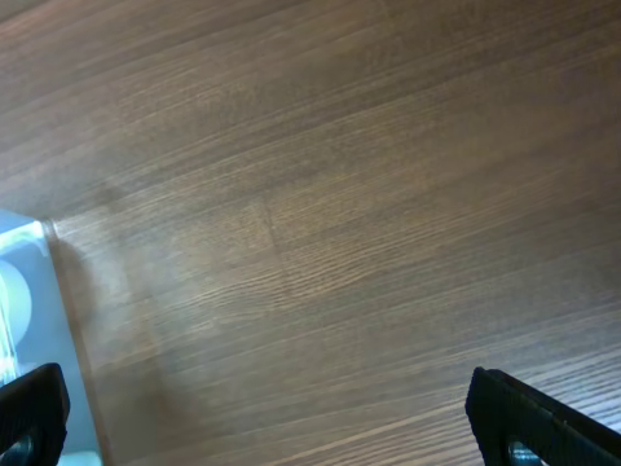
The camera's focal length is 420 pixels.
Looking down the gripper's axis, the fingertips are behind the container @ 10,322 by 19.8 cm.
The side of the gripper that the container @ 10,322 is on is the left.
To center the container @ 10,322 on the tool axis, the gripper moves 21.4 cm to the left and 13.3 cm down.
